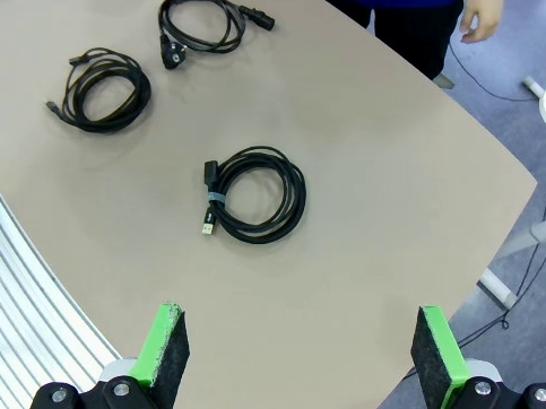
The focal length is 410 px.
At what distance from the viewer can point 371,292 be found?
50.1 centimetres

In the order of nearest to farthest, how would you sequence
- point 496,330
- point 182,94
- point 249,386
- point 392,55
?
point 249,386 → point 182,94 → point 392,55 → point 496,330

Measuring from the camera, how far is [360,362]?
18.63 inches

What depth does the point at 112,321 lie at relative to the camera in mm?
475

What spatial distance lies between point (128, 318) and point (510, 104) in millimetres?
1881

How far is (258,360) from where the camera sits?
18.48 inches

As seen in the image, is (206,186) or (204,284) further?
(206,186)

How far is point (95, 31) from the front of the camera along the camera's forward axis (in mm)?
611

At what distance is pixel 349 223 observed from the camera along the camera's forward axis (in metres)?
0.528

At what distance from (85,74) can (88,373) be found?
1.569ft

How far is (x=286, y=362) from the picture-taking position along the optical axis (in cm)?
47.0

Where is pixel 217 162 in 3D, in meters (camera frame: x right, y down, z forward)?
(-0.072, -0.055, 0.528)

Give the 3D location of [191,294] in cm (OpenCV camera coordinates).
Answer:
(-10.1, 11.0, 49.1)

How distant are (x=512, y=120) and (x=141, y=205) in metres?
1.757

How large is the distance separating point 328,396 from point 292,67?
46.5 centimetres

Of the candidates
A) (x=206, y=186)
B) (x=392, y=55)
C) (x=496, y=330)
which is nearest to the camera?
(x=206, y=186)

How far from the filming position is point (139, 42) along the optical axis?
0.604m

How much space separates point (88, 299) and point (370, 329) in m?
0.360

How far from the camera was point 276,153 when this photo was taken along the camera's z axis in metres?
0.548

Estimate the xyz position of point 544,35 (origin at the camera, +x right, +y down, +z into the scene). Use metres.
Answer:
(1.550, -0.983, 1.845)

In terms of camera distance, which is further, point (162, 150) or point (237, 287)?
point (162, 150)

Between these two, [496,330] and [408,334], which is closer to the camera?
[408,334]

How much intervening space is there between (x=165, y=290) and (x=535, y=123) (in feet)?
6.159
